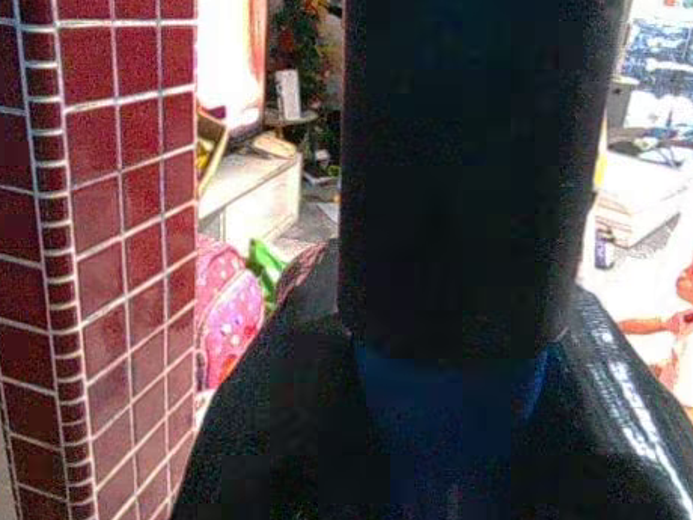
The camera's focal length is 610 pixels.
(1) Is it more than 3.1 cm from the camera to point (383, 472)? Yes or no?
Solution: yes
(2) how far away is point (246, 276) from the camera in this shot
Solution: It's about 89 cm away.
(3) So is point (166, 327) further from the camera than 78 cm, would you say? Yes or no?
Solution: no
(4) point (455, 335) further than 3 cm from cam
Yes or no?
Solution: yes
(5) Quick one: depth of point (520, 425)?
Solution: Depth: 6 cm.
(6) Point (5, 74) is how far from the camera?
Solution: Roughly 34 cm.
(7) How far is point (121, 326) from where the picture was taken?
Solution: 46 cm, roughly.
